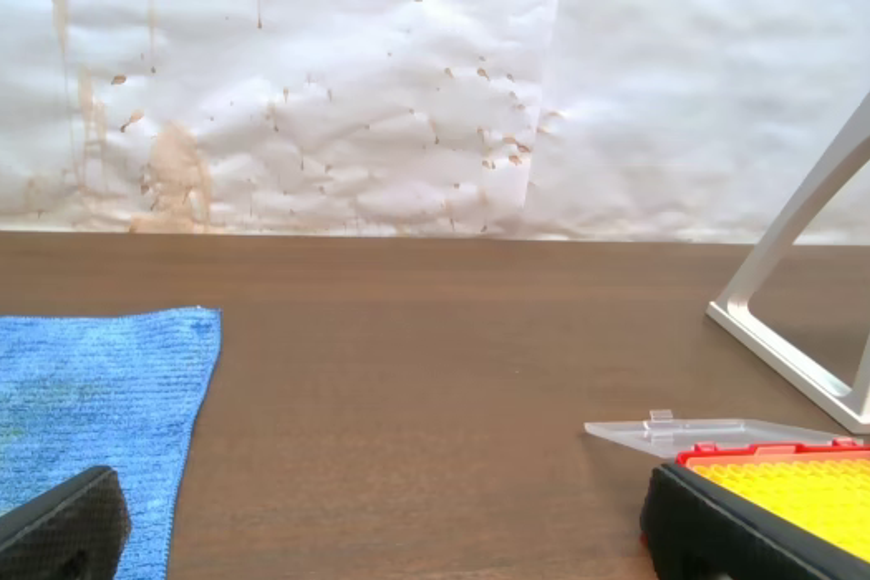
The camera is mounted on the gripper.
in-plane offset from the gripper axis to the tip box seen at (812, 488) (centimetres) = 21.3 to the right, then 12.9 down
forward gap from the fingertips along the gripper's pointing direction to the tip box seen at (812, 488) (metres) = 0.140
